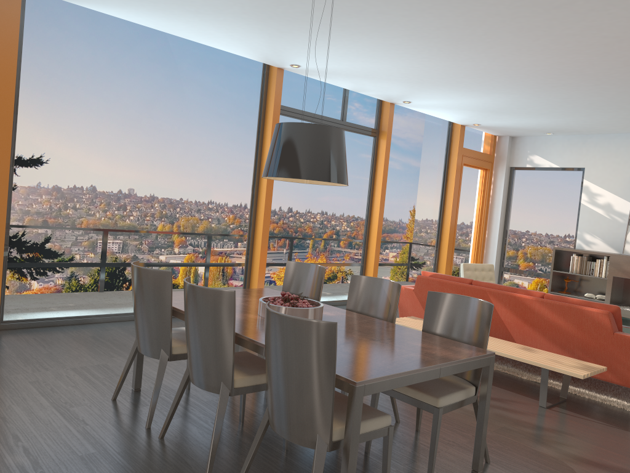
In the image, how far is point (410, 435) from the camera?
3611 mm

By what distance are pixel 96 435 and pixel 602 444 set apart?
332 centimetres

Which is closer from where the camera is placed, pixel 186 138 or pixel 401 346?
pixel 401 346

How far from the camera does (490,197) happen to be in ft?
35.1

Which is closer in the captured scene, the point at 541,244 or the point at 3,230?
the point at 3,230

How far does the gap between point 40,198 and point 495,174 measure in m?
8.15

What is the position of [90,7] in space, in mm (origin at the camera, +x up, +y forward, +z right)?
(2153, 5234, -2152)

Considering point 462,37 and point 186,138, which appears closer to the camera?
point 462,37

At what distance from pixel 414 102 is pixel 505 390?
4742mm

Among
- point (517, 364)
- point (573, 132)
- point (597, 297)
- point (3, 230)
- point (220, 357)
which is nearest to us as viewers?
point (220, 357)

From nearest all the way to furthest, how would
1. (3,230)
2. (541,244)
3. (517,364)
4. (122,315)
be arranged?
(3,230), (517,364), (122,315), (541,244)

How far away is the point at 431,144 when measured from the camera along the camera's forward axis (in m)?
9.49

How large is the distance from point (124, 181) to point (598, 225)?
768 centimetres

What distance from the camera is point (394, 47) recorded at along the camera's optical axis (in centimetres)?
558

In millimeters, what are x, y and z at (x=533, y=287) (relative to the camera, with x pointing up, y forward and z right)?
(-1033, 10150, 4069)

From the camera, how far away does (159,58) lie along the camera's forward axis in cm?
601

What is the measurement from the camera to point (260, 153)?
7014mm

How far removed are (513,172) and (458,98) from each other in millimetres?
3518

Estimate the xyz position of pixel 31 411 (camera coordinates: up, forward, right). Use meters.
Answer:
(-1.13, 3.43, -1.78)

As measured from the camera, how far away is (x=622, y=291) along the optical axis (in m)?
8.35

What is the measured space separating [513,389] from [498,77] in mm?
3545

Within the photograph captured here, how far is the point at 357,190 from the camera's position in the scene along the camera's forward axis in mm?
8334

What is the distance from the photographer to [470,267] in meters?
8.11
